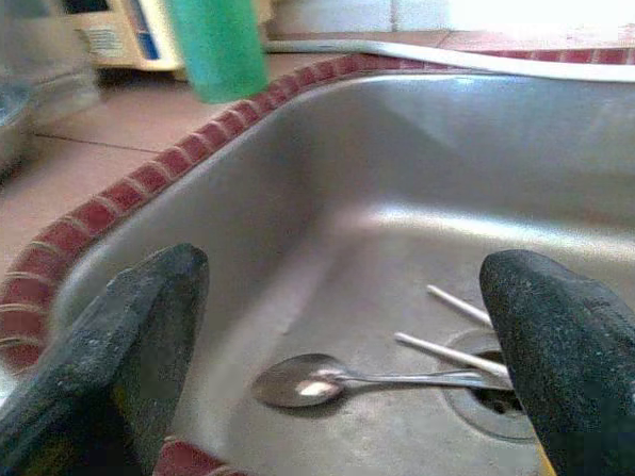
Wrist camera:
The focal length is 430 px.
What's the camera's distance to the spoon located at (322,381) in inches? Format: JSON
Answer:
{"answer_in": 11.0}
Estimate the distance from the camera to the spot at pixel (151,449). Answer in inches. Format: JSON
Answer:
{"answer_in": 2.7}
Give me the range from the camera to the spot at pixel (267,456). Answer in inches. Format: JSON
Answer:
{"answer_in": 10.0}
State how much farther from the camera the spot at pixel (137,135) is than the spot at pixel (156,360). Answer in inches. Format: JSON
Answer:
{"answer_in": 8.3}
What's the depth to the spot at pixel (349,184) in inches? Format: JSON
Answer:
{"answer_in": 15.0}
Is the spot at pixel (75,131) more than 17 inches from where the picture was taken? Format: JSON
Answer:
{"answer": false}
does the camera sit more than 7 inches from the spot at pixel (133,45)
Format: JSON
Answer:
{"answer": true}
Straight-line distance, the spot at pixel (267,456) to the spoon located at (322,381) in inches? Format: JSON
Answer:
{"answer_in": 2.2}
